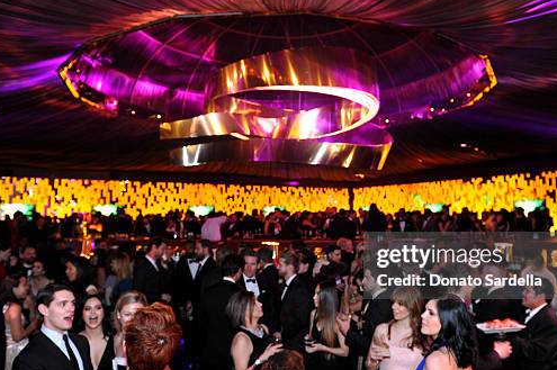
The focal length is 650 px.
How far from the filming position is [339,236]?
1304 cm

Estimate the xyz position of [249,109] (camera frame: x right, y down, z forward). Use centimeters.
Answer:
(-49, -126, 1092)

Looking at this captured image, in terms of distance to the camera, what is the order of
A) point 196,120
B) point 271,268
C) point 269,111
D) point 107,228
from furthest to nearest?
point 107,228 > point 269,111 > point 196,120 > point 271,268

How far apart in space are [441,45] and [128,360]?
916 centimetres

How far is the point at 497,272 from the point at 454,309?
3059 mm

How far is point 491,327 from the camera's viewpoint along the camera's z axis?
3.31 metres

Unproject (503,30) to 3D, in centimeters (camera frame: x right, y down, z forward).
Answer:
(223, -153, 640)

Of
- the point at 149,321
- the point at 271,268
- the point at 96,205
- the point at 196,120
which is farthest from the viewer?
the point at 96,205

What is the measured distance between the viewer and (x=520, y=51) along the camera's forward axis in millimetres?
7046

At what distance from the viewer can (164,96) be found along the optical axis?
42.2 ft

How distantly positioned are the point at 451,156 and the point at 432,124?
4771 millimetres

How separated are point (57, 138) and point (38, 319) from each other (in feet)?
28.1

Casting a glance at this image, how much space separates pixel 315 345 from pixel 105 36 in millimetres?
4238

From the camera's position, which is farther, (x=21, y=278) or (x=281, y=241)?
(x=281, y=241)

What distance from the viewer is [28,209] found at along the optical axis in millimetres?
19123

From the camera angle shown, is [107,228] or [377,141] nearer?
[377,141]

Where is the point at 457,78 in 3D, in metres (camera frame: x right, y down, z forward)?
(2.97, -1.78, 10.75)

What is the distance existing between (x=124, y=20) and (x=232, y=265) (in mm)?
2696

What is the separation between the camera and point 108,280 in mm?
7973

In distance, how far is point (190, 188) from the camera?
72.6 ft

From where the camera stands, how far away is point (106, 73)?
11.2 meters

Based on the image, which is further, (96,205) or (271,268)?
(96,205)

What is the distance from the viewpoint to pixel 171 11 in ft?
21.0
